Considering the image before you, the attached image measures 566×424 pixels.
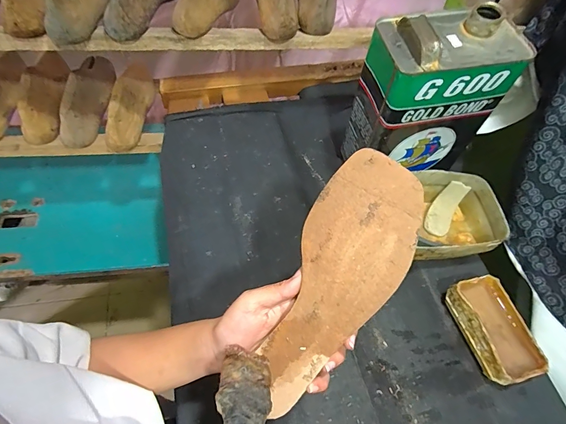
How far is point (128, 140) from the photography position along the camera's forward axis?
1.983 ft

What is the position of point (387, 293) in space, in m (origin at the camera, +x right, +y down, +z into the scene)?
(0.078, 0.062, 0.266)

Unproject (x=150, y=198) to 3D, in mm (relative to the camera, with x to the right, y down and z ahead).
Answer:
(-333, -33, 861)

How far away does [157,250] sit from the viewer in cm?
78.2

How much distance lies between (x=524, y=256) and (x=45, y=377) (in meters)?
0.665

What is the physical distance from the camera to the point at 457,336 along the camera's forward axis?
0.475 m

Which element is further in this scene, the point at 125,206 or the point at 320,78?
the point at 125,206

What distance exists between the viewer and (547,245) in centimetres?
56.6

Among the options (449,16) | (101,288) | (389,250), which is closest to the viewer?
(389,250)

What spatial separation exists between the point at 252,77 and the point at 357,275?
553mm

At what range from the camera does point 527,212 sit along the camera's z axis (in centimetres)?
57.3

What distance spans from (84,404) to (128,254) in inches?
21.33

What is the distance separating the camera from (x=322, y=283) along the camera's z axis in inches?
10.80

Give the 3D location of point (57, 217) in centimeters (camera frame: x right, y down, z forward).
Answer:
(-53.3, 1.3, 79.9)

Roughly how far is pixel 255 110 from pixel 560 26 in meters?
0.475

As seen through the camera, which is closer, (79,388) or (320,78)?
(79,388)

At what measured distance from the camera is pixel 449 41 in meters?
0.430

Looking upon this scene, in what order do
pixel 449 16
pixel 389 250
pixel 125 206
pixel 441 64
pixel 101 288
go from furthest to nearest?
pixel 101 288, pixel 125 206, pixel 449 16, pixel 441 64, pixel 389 250

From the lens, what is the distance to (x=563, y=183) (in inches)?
21.41

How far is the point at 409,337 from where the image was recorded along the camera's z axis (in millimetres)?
500

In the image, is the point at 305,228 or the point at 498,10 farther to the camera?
the point at 498,10

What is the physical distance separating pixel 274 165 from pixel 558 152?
0.423m

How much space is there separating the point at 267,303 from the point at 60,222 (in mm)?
725
